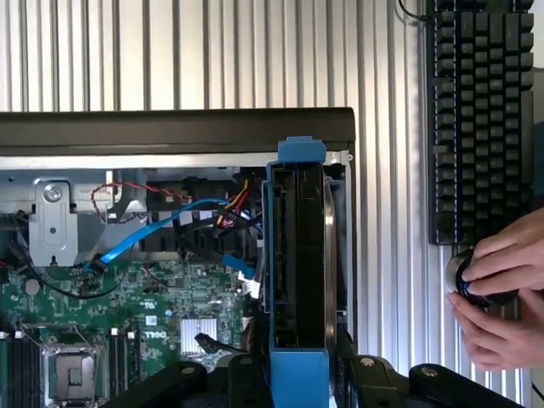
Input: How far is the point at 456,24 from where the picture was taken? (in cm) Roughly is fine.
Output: I'd say 41cm.
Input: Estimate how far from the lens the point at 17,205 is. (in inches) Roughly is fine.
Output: Estimated at 13in.
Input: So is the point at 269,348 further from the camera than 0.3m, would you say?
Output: No
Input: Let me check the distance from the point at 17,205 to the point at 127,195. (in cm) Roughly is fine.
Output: Somewhere around 12cm.
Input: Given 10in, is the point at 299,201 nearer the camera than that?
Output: Yes
